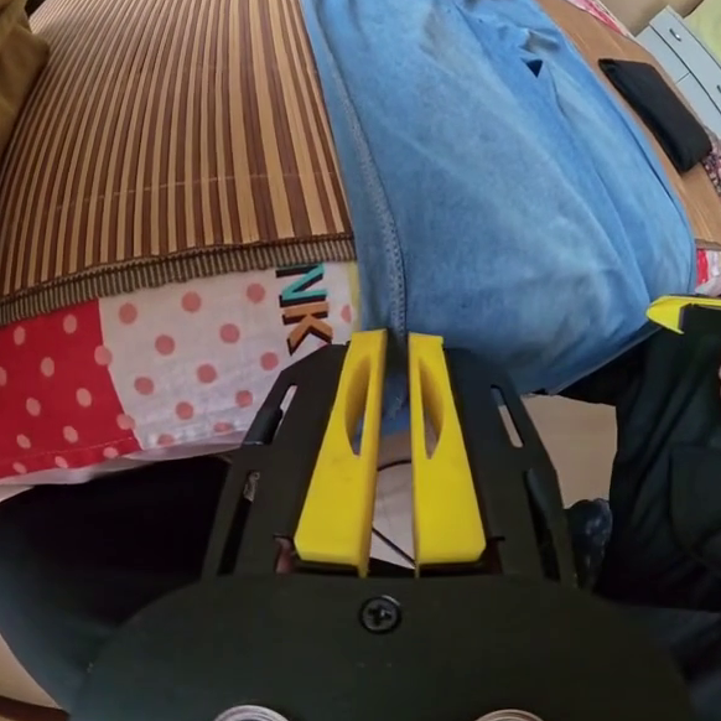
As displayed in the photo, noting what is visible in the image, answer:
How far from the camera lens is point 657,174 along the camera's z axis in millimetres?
307

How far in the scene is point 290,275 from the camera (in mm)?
156

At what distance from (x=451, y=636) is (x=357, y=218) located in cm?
16.5

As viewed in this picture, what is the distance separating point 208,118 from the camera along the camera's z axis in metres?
0.155

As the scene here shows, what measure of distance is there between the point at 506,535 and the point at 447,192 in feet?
0.601

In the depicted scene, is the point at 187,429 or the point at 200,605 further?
the point at 187,429

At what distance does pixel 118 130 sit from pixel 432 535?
0.756ft

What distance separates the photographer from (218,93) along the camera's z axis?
0.526 ft

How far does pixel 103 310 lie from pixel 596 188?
0.367m

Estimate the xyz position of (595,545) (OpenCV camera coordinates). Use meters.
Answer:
(0.264, 0.219, 0.311)

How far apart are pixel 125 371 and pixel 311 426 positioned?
102 millimetres

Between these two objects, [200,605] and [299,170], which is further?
[299,170]

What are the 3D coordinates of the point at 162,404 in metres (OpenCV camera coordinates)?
(-0.090, 0.020, 0.144)

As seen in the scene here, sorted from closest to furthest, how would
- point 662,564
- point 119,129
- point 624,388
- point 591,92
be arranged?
point 119,129
point 662,564
point 591,92
point 624,388

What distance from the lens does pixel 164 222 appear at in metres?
0.139

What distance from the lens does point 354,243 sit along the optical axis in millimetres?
164

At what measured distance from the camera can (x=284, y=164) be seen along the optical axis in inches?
6.39

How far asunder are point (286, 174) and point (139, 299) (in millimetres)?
94

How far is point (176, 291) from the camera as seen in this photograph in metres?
0.139

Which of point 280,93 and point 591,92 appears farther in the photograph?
point 591,92

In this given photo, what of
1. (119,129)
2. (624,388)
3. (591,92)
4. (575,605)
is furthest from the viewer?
(624,388)

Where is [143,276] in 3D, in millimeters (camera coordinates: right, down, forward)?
(-95, -35, 133)

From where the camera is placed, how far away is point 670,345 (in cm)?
35.9
